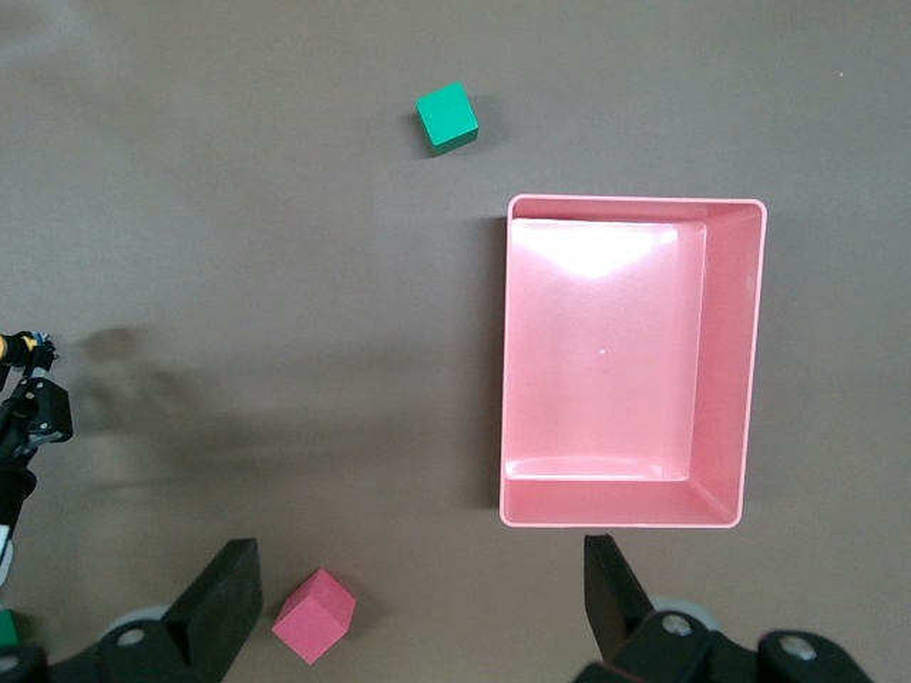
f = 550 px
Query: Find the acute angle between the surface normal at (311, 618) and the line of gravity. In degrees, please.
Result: about 3°
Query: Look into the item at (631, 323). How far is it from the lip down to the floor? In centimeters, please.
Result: about 9.2 cm
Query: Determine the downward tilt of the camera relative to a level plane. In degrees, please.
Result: about 83°
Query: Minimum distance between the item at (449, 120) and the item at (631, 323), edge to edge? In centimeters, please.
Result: about 8.0 cm
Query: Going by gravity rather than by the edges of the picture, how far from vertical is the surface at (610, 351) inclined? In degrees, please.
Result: about 90°
